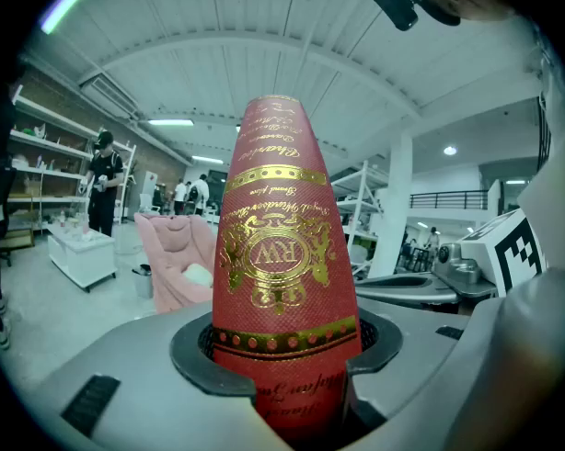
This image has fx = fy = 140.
Please tell me whether the point at (166,135) or the point at (304,285) is farther from the camera.
The point at (166,135) is further.
Please tell me whether the point at (374,120) or the point at (210,237) is farther from the camera.
The point at (374,120) is further.
Please tell me whether the point at (253,217) or the point at (347,165) is farther from the camera.
The point at (347,165) is further.
Less than 2 metres from the camera: is that where the point at (363,159) is?
no
Please estimate how far the point at (363,159) lies from the point at (166,135).
Just about 5.62 metres.
Work out how far the point at (253,217) is from the point at (304,285).
They're about 0.04 metres apart.
